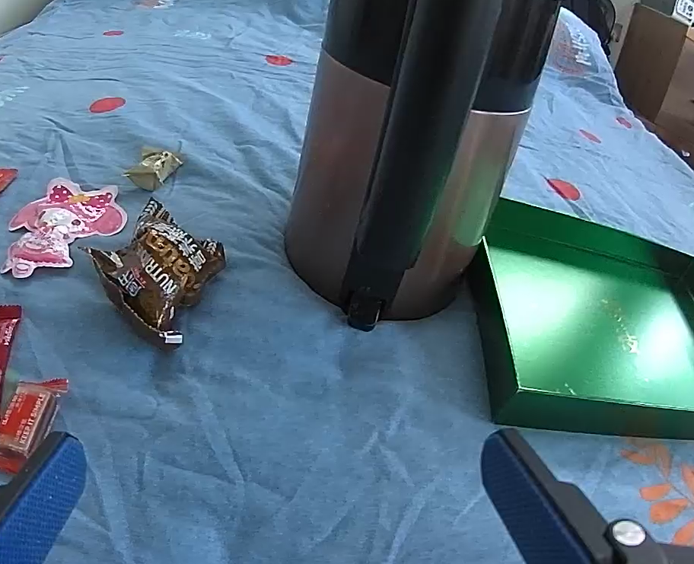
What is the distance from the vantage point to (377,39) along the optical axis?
0.212m

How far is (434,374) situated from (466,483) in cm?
7.4

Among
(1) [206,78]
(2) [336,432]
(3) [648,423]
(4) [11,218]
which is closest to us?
(2) [336,432]

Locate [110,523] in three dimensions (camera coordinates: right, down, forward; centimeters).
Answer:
(-10.7, 11.3, 17.6)

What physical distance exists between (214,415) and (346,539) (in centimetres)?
9.3

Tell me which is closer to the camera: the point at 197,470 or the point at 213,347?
the point at 197,470

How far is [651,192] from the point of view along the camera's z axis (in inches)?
23.60

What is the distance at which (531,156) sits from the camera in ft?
1.890

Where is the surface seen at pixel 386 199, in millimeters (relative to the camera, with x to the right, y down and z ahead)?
(17, -35, 198)

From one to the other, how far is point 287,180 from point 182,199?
0.097 m

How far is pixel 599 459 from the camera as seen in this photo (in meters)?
0.246

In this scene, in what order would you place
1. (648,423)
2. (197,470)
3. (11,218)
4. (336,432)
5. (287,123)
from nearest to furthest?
(197,470), (336,432), (648,423), (11,218), (287,123)

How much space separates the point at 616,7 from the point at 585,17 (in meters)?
0.290

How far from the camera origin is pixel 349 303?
0.303m

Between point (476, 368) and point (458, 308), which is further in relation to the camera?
point (458, 308)

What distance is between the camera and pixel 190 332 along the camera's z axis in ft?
0.878

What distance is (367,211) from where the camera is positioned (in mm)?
211

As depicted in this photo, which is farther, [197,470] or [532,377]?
[532,377]

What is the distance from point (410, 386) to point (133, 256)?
0.184 metres

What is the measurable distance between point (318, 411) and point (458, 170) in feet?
0.497

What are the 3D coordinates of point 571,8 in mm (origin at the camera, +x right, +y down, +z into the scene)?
(869, -1007, 1387)

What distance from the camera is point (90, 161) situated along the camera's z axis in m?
0.380

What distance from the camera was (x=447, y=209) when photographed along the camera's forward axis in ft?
0.876
